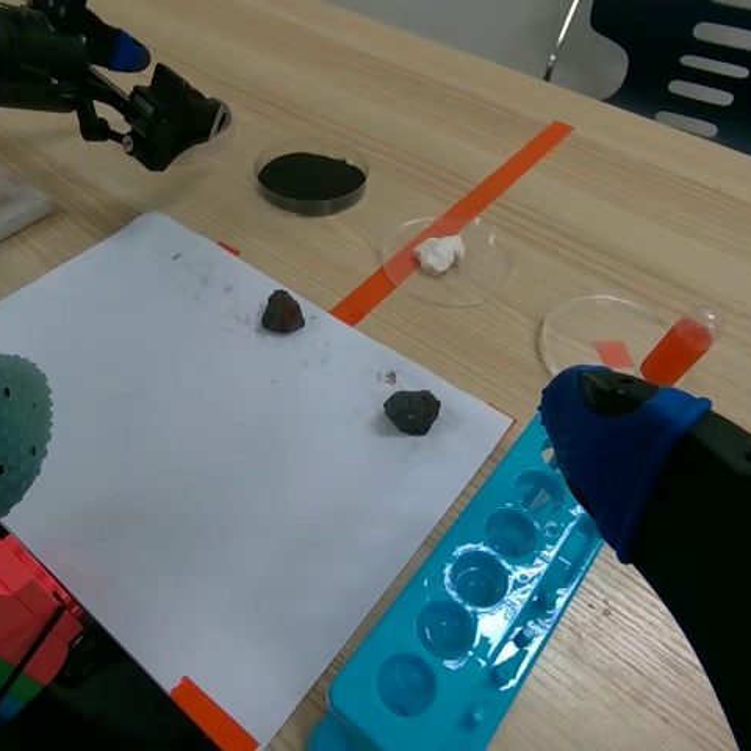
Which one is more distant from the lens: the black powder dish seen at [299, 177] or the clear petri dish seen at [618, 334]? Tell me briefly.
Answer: It's the black powder dish.
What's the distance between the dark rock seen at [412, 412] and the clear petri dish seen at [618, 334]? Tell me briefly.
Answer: ~6.2 inches
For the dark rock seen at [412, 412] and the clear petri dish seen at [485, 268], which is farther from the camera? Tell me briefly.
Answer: the clear petri dish
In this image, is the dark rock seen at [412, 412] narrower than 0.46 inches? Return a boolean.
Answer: false
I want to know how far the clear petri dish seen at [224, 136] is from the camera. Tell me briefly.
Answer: Roughly 17.7 inches.
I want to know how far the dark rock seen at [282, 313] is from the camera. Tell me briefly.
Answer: 14.8 inches or so.
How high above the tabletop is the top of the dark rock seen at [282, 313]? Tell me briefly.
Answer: It reaches 0.6 inches.
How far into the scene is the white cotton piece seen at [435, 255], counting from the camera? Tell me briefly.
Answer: 16.4 inches or so.
